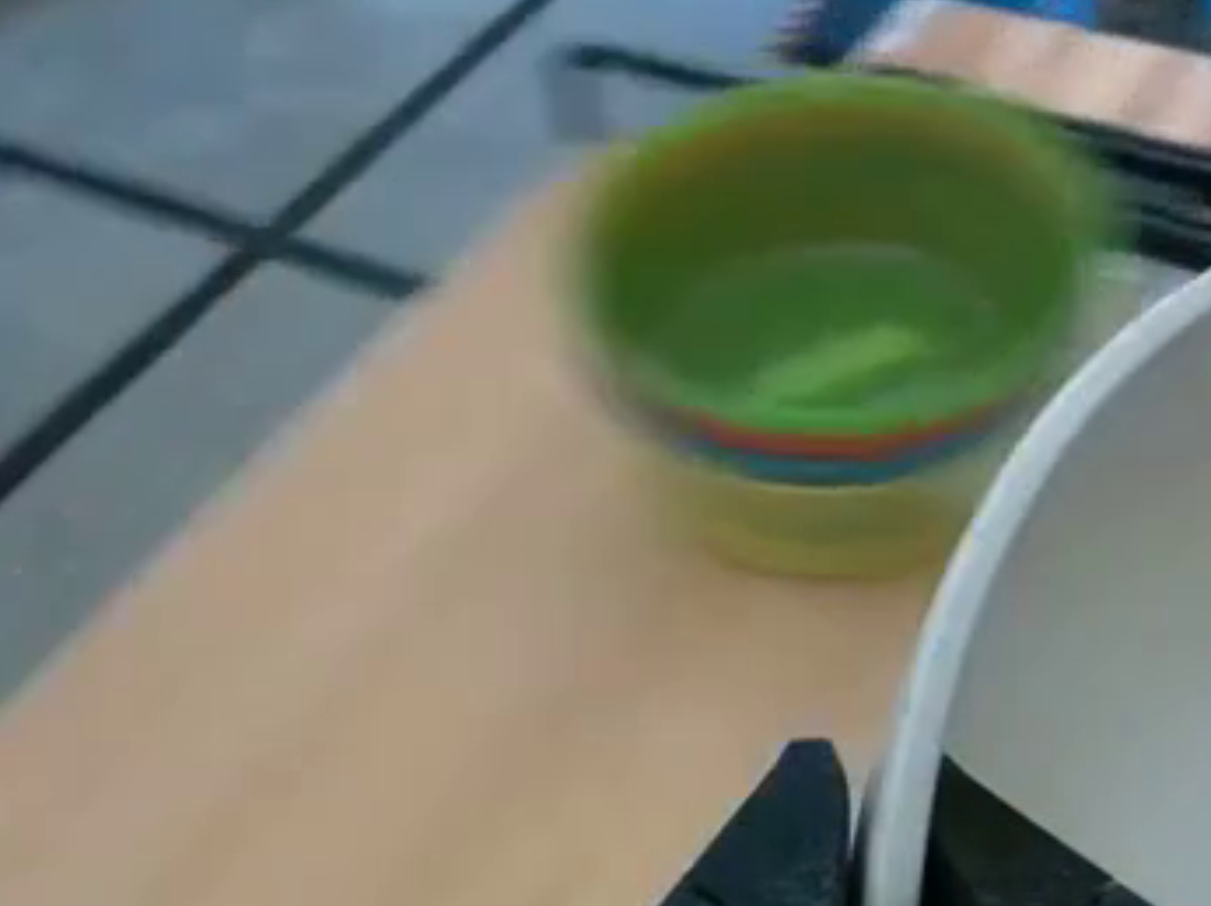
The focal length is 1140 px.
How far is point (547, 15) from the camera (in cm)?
238.1
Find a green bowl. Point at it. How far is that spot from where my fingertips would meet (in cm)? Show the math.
Where the fingertips would meet: pixel (864, 796), depth ≈ 11.0 cm
Green bowl: pixel (838, 239), depth ≈ 30.2 cm
Forward = object depth − fingertip depth = 30.2 − 11.0 = 19.2 cm
Right of the fingertips ≈ 1.1 cm
Down from the fingertips ≈ -11.5 cm
Distance = √(forward² + right² + down²) = √(19.2² + 1.1² + (-11.5)²) = 22.4 cm
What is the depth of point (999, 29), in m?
0.689
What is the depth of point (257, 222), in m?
2.003
